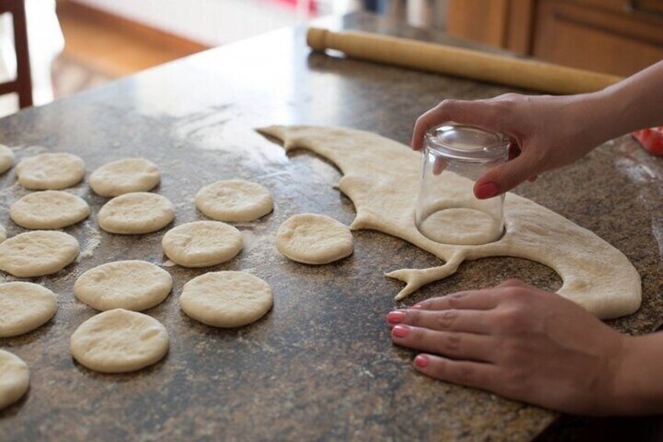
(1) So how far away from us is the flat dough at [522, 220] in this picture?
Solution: 109.0 cm
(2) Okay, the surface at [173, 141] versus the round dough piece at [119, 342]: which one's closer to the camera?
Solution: The round dough piece at [119, 342]
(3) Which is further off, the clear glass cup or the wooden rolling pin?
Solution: The wooden rolling pin
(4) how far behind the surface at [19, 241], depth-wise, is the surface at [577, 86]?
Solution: 25.8 cm
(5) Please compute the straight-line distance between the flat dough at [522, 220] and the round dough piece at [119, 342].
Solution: 37.3 cm
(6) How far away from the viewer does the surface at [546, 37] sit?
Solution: 183.5 cm
